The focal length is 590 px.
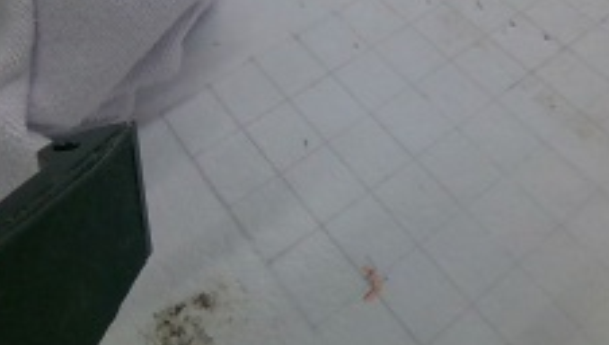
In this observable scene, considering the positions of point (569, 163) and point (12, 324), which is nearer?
point (12, 324)

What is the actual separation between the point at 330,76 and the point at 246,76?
31 mm

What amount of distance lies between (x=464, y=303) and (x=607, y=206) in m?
0.059

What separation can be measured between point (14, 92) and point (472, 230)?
13.6cm

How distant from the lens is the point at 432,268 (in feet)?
0.583

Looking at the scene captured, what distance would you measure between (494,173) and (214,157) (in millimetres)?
95

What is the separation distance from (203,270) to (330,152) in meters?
0.056

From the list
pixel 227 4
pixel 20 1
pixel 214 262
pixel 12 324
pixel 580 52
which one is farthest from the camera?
pixel 227 4

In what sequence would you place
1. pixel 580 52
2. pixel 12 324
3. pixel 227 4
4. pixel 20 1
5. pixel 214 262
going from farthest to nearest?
1. pixel 227 4
2. pixel 580 52
3. pixel 214 262
4. pixel 20 1
5. pixel 12 324

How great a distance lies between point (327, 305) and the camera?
17.5 cm

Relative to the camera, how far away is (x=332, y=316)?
17.3 cm

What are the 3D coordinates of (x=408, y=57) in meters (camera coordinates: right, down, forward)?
(0.040, -0.044, 0.219)

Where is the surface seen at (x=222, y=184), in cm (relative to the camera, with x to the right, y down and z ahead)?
(-2.6, 0.4, 19.8)

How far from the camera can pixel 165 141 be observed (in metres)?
0.208

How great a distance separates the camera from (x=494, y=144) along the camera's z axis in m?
0.197

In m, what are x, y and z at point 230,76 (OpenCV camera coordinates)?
(-0.027, -0.036, 0.221)

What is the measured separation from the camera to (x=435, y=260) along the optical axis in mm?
179

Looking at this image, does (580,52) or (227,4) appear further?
(227,4)

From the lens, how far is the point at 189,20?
18.9cm

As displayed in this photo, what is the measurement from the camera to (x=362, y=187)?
0.634ft

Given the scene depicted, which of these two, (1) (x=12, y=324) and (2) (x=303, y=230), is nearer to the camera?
(1) (x=12, y=324)

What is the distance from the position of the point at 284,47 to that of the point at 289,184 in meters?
0.061

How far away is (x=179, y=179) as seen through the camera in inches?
7.89
